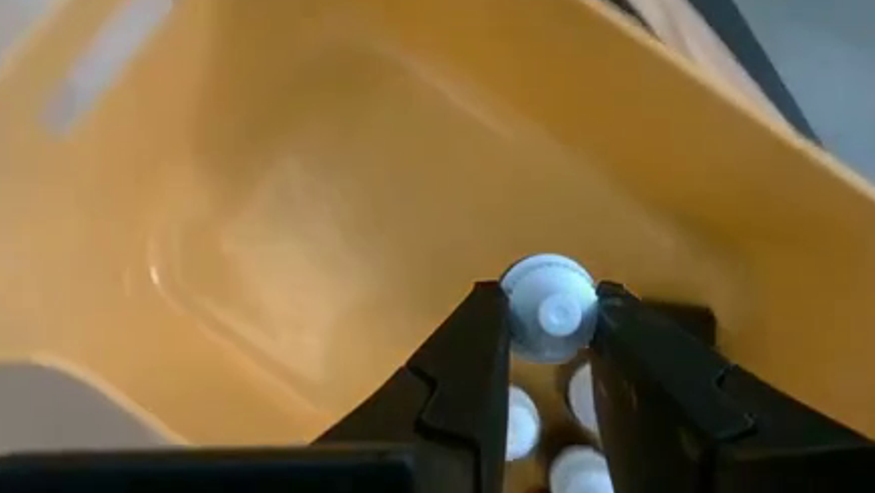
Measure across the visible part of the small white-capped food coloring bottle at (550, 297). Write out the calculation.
Real span ~ 1.9 cm
Endpoints: (543, 254), (561, 363)
Span in pixels = sqrt((561 - 543)**2 + (363 - 254)**2) = 110 px
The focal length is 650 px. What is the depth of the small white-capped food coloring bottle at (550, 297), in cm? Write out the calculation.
Distance = focal length * real span / span in pixels = 650 * 1.9 / 110 = 11.2 cm
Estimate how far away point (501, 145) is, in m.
0.215
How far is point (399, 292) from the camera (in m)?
0.209
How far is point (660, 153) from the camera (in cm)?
18.2
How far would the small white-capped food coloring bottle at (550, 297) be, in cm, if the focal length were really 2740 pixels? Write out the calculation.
Distance = focal length * real span / span in pixels = 2740 * 1.9 / 110 = 47.3 cm
